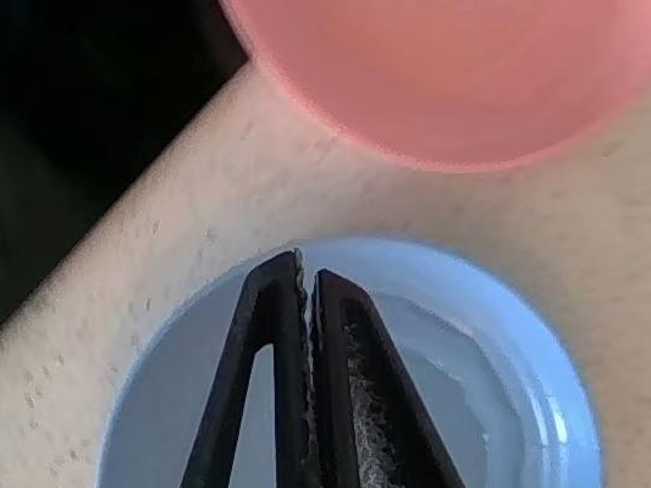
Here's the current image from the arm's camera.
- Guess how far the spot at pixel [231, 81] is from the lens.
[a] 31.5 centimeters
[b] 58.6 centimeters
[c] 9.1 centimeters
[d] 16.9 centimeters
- a
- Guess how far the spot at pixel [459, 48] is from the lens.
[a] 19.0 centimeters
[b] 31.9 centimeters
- b
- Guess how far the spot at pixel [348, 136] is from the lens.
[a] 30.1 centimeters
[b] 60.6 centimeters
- a
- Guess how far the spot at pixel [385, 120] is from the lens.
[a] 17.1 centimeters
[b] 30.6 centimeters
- b
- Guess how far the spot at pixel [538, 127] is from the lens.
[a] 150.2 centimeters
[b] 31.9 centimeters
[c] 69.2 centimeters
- b
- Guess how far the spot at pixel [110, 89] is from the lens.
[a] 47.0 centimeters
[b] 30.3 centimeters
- b
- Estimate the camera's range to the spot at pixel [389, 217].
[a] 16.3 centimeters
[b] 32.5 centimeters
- b
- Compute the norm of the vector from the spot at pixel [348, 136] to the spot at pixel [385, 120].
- 1.6 centimeters
